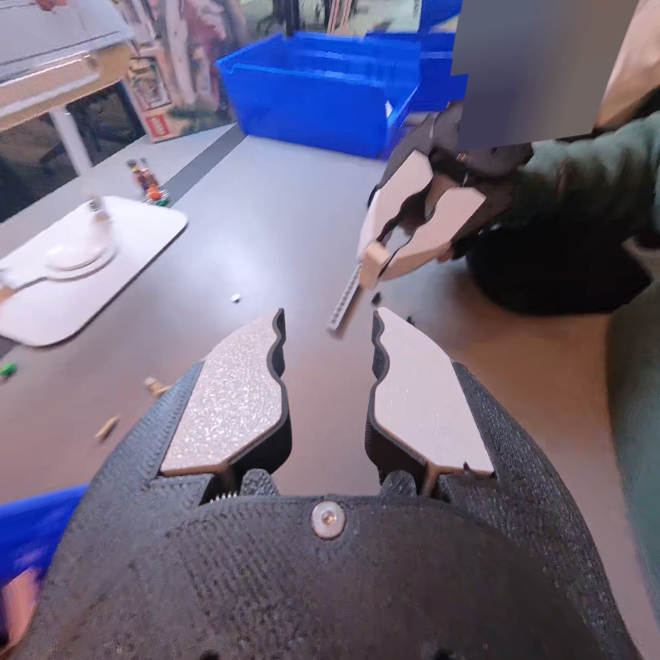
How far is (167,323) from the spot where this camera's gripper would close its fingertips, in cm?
22.1

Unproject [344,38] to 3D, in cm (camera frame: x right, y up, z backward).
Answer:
(2.7, 54.0, -51.3)

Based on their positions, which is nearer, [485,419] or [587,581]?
[587,581]

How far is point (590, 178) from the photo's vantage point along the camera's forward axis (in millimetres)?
290

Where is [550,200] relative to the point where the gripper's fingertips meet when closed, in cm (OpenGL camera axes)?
(23.6, 12.9, -15.2)

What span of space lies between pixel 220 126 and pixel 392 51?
347 mm

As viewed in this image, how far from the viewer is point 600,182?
291 millimetres

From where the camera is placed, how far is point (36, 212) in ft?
1.288

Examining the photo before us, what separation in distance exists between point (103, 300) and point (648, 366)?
1.628 ft

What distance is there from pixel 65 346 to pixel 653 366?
504 mm

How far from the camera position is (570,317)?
29.0cm

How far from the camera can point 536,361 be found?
263mm

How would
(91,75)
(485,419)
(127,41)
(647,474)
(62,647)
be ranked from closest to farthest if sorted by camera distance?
(62,647) < (485,419) < (647,474) < (91,75) < (127,41)

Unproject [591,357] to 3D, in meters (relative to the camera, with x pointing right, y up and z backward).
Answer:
(0.250, -0.026, -0.264)

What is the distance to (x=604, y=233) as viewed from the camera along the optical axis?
1.077ft

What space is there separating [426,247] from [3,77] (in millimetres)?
337

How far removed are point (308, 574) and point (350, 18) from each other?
5.165m

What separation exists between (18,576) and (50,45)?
1.274 feet

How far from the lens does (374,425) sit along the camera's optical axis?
72 millimetres

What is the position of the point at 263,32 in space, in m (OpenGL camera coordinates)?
(-0.880, 3.955, -3.681)

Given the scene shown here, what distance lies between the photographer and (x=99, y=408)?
238 mm

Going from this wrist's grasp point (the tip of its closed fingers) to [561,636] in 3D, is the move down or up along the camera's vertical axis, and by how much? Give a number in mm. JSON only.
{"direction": "down", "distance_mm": 51}

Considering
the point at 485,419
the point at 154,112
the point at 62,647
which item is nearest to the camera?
the point at 62,647

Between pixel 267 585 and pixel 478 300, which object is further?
pixel 478 300

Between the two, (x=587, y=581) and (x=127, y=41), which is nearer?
(x=587, y=581)

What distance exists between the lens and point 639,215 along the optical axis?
298 mm

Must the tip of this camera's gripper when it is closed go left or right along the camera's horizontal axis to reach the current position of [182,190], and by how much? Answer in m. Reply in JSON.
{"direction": "left", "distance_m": 0.225}
